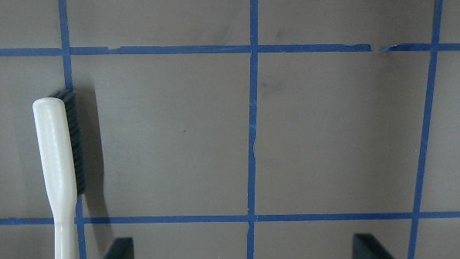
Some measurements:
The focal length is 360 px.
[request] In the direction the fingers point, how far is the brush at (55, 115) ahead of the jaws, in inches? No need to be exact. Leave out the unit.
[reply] 11
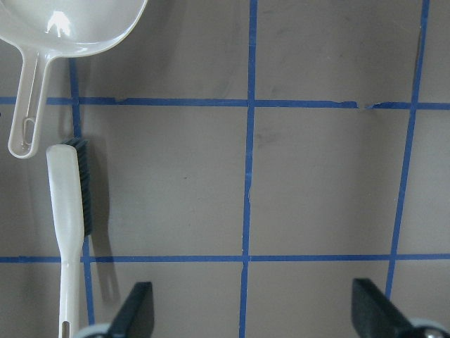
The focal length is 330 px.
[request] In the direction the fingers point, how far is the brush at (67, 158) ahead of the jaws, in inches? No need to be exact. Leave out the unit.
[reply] 10
